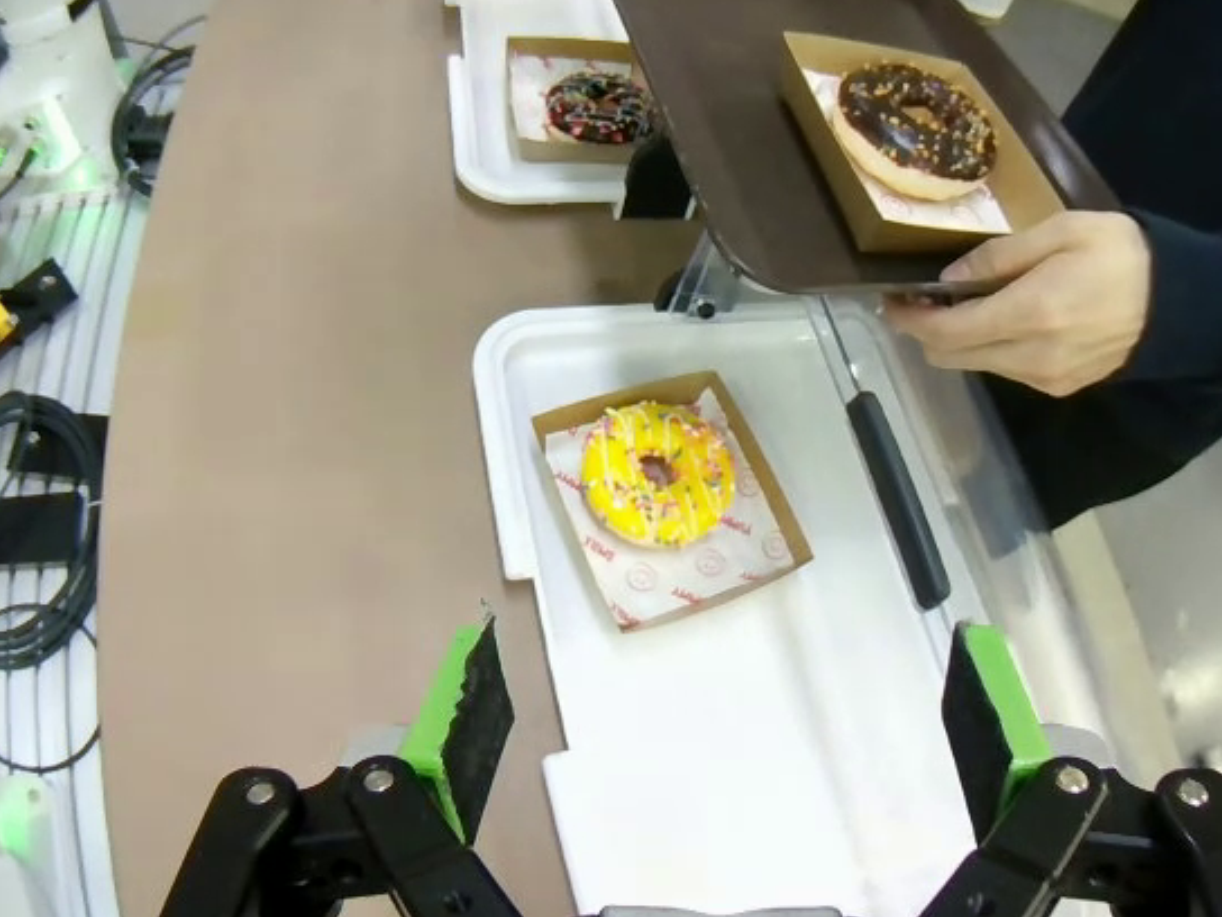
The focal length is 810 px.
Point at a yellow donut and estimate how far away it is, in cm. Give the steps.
Location: (654, 461)
Opposite edges: (582, 475), (733, 475)
Size in pixels = 733 - 582 = 151 px
Actual size ≈ 9.3 cm
Distance from the camera = focal length × actual size / size in pixels = 810 × 9.3 / 151 = 49.9 cm
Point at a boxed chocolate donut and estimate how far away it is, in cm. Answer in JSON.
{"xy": [895, 221], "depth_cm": 36.7}
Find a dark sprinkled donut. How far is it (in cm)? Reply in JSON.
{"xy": [919, 120], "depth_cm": 40.0}
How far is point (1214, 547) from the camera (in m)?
1.93
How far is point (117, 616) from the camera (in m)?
0.37
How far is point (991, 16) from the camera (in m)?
2.98
